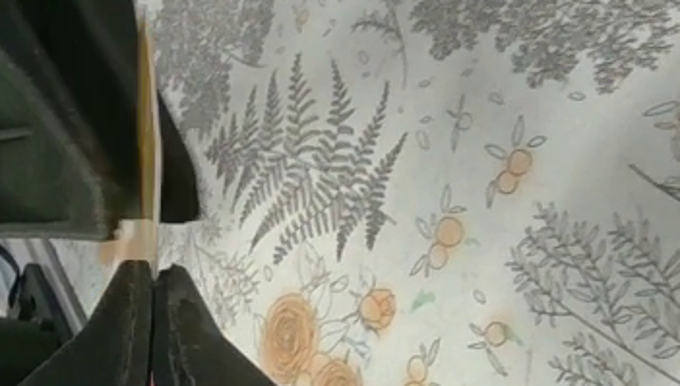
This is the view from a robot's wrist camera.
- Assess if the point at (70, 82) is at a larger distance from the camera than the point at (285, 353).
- no
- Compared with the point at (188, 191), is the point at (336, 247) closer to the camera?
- no
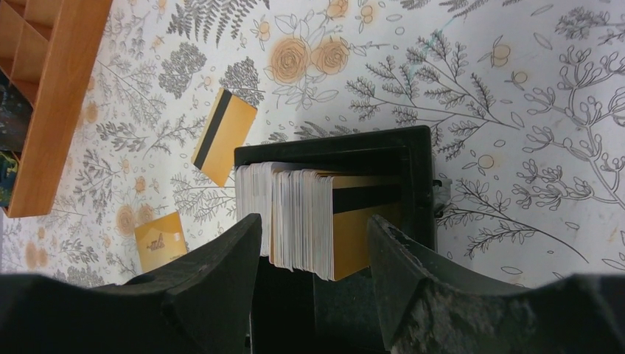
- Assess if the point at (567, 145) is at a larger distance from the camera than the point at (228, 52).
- no
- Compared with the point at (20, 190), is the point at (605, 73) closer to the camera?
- yes
